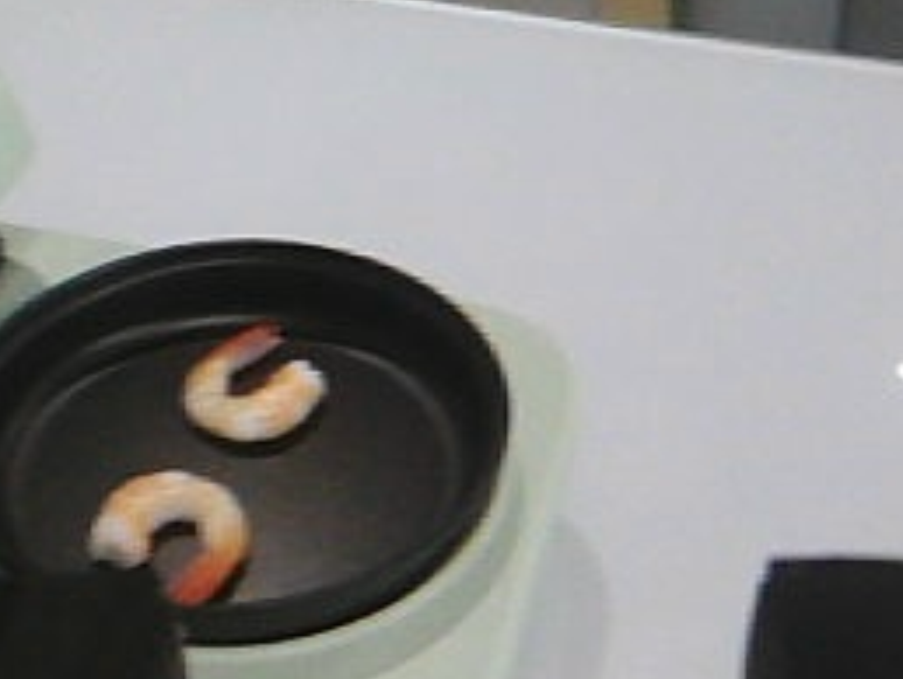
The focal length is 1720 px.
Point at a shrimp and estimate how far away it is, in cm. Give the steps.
Position in the image: (141, 505)
Opposite edges: (109, 493), (240, 567)
Size in the image = √((240 − 109)² + (567 − 493)²) = 150 px
Real size ≈ 4.4 cm
Depth = focal length × real size / size in the image = 1720 × 4.4 / 150 = 50.5 cm
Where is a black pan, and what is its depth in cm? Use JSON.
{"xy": [64, 411], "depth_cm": 53.0}
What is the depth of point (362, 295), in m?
0.555
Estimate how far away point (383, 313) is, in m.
0.552
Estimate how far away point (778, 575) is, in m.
0.108
